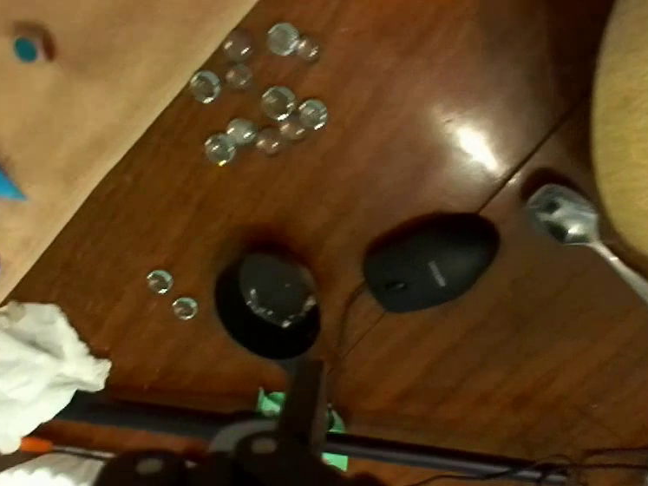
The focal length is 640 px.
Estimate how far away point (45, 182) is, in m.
0.48
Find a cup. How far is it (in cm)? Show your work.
Position in the image: (270, 335)
Edges: (254, 253), (281, 362)
Size in the image = √((281 − 254)² + (362 − 253)²) = 112 px
True size ≈ 9.0 cm
Distance = focal length × true size ÷ size in the image = 640 × 9.0 ÷ 112 = 51.4 cm
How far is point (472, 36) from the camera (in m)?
0.42
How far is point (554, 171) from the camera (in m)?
0.45
